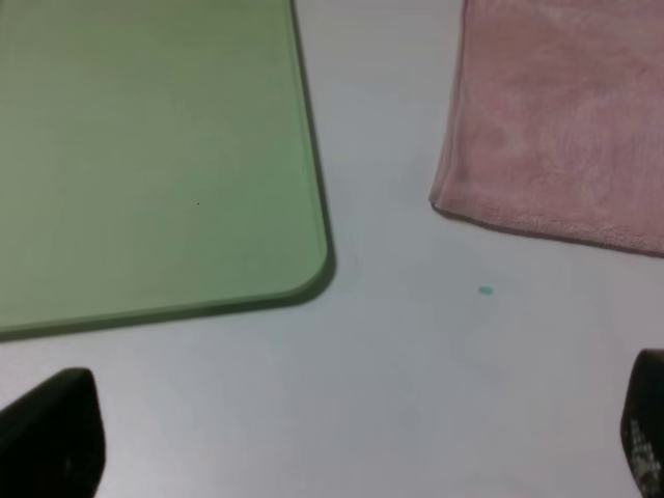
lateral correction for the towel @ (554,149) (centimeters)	right 15.4
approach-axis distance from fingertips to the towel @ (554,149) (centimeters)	34.3
